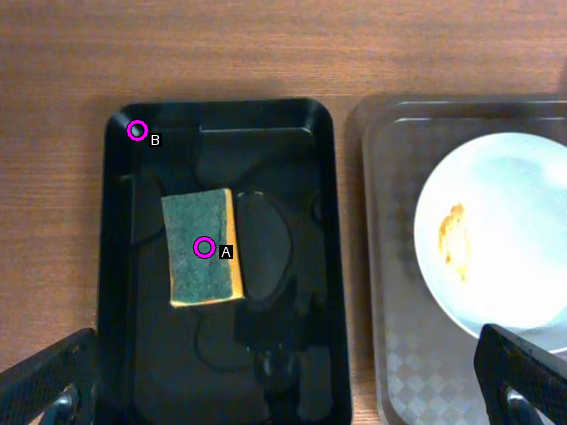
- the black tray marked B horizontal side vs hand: left
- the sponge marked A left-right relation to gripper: left
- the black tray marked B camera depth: 34.5 centimeters
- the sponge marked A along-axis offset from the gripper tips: 19.2 centimeters
